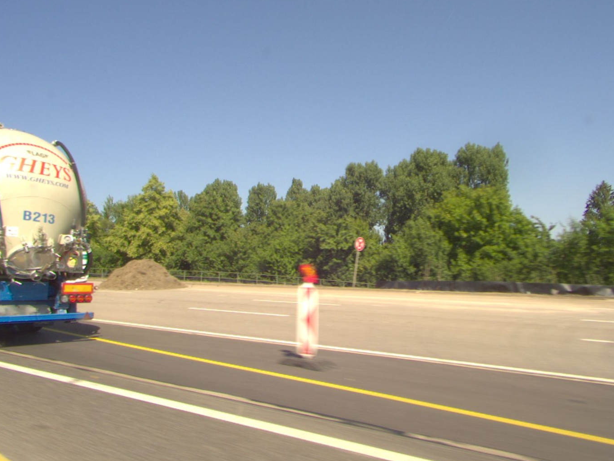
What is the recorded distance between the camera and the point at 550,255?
25.9 metres

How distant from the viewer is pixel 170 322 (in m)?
12.5

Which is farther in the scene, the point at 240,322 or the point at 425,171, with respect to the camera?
the point at 425,171

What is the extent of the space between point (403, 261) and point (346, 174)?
3979 cm

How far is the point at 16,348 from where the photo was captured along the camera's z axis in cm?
733

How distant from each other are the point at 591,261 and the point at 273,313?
64.1ft

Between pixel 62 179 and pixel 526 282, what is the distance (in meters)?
25.2

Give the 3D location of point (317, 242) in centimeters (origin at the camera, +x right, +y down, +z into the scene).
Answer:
(90, 99, 3827)

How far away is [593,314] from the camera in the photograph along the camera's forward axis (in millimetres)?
14458

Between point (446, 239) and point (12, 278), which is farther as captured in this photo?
point (446, 239)

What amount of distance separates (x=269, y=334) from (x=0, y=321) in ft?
21.9

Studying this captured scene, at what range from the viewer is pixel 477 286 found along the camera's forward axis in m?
26.2

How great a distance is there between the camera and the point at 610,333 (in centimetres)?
1066

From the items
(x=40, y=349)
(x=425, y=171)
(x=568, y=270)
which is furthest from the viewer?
(x=425, y=171)

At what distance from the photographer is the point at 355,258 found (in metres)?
36.0

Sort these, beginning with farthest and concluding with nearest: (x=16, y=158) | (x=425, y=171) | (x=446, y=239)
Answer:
(x=425, y=171) → (x=446, y=239) → (x=16, y=158)

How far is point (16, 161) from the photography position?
6974 mm

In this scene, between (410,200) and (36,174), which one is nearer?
(36,174)

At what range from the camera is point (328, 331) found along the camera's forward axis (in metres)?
11.0

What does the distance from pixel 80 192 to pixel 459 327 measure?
931cm

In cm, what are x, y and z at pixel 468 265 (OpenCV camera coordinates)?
(1156, 239, 3165)

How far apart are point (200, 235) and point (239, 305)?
28987mm

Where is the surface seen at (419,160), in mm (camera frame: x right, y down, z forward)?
(14844, -8873, 58759)
